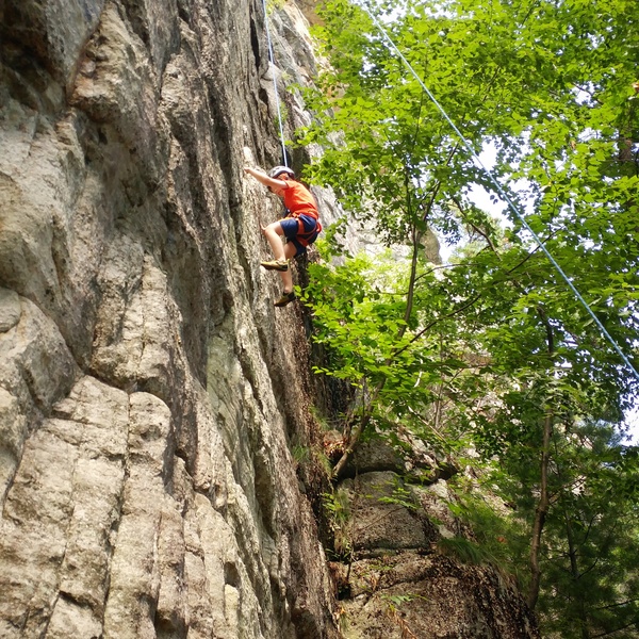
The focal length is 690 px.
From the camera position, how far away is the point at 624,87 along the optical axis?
9391mm

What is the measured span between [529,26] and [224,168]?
5.64 meters

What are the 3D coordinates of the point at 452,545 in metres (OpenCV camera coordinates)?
(1.87, 3.19, 9.74)

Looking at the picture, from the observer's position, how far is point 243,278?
6191 millimetres

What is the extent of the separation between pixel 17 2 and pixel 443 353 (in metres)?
9.61

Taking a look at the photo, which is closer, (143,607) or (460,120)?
(143,607)

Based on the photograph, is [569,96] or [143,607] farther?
[569,96]

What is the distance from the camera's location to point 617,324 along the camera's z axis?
8430 millimetres

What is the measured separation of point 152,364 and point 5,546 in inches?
54.4

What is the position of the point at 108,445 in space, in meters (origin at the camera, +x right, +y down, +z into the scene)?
(-0.92, 0.55, 3.01)

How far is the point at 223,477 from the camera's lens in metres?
4.38

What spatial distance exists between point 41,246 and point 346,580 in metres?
7.11

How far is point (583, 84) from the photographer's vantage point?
11961 millimetres

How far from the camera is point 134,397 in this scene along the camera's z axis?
133 inches

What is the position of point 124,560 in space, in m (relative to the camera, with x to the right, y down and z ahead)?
(-0.80, 0.98, 2.82)

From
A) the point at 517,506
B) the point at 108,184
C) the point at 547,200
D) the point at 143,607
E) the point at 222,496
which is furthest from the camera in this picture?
the point at 517,506

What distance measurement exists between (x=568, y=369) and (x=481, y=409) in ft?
7.34

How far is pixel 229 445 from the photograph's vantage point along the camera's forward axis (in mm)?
4848

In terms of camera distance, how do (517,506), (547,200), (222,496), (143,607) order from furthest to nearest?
(517,506) > (547,200) > (222,496) > (143,607)

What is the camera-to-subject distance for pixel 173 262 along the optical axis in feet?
14.2

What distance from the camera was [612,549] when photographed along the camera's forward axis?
1100 centimetres

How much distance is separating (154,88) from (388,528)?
23.8 feet

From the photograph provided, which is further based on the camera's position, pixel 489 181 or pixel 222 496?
pixel 489 181
